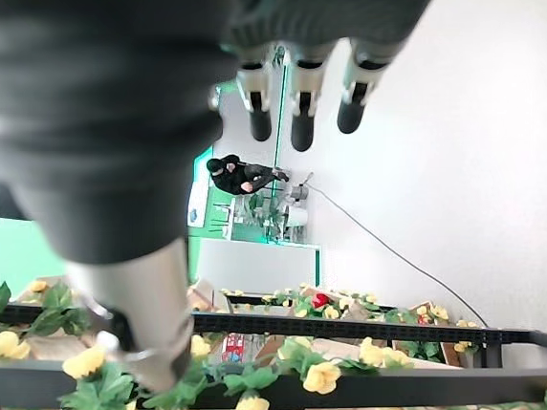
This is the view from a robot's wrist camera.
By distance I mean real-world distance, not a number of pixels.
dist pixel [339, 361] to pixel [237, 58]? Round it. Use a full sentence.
The direct distance between pixel [339, 361] and pixel [237, 58] works out to 36 cm.
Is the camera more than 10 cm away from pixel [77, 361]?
Yes
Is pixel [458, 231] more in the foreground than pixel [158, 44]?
No
